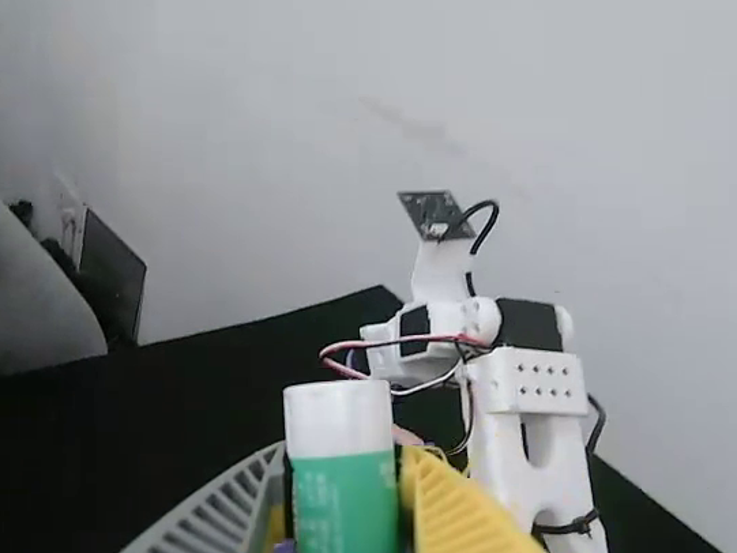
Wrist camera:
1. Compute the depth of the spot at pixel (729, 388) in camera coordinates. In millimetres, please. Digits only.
566
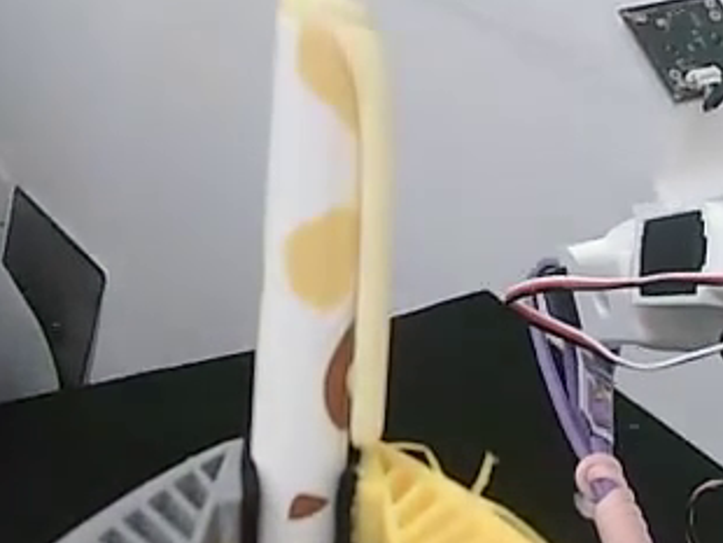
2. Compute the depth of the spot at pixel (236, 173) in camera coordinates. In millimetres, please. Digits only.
1104
